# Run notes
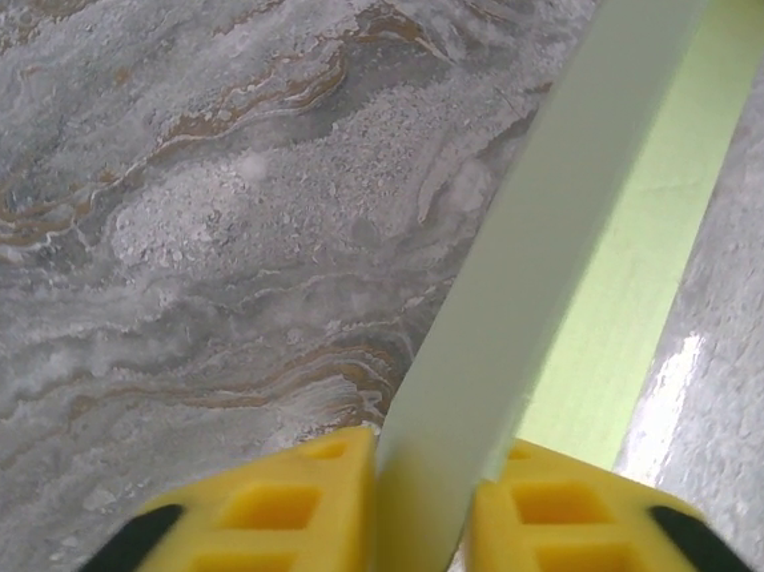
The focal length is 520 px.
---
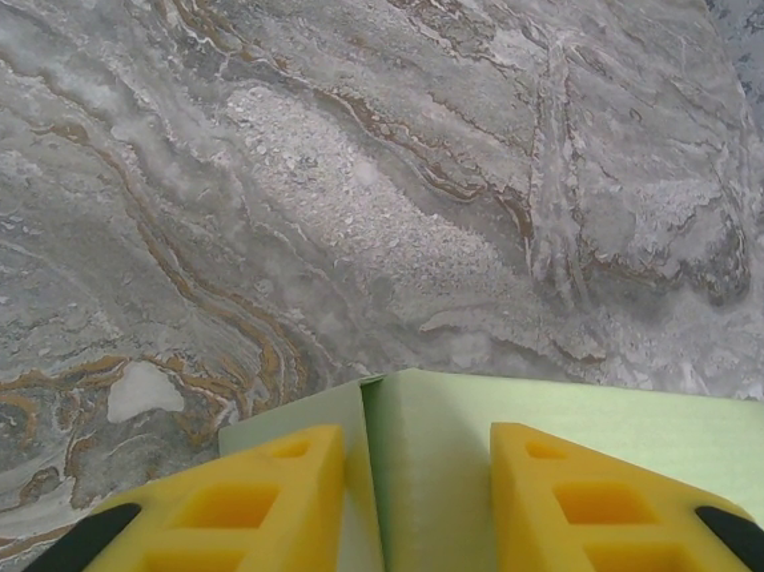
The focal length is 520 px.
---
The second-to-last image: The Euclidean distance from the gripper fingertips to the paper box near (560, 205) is 5.0 centimeters.
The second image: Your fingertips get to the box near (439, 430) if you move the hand 0.5 centimeters to the right, 0.4 centimeters up and 0.2 centimeters forward.
